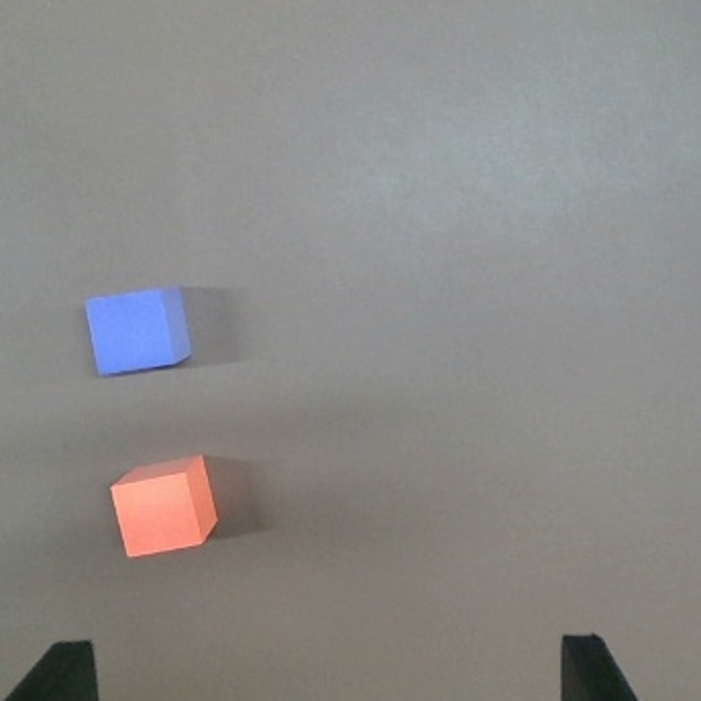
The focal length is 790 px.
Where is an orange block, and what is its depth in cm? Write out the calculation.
Position in the image: (166, 512)
Opposite edges: (117, 517), (210, 496)
Span in pixels = √((210 − 117)² + (517 − 496)²) = 95 px
Actual span ≈ 7.5 cm
Depth = focal length × actual span / span in pixels = 790 × 7.5 / 95 = 62.4 cm
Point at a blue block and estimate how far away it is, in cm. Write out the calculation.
Position in the image: (139, 329)
Opposite edges: (92, 338), (185, 323)
Span in pixels = √((185 − 92)² + (338 − 323)²) = 94 px
Actual span ≈ 7.1 cm
Depth = focal length × actual span / span in pixels = 790 × 7.1 / 94 = 59.7 cm
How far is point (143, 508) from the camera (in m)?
0.626
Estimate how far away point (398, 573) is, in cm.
70.1
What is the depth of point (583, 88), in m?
0.643
